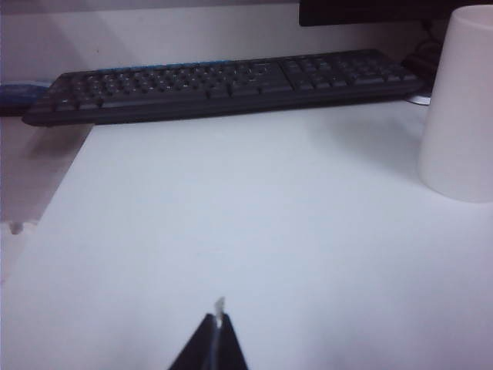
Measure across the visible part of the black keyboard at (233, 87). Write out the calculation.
Physical span ≈ 42.5 cm
Edges: (36, 102), (412, 74)
Apparent span = √((412 − 36)² + (102 − 74)²) = 377 px
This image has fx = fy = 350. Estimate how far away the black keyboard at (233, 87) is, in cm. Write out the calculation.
Distance from the camera = focal length × physical span ÷ apparent span = 350 × 42.5 ÷ 377 = 39.5 cm
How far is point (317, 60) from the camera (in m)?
0.463
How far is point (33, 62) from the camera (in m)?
0.565
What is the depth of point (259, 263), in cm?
22.4
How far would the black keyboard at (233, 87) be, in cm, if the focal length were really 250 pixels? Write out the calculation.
Distance from the camera = focal length × physical span ÷ apparent span = 250 × 42.5 ÷ 377 = 28.2 cm
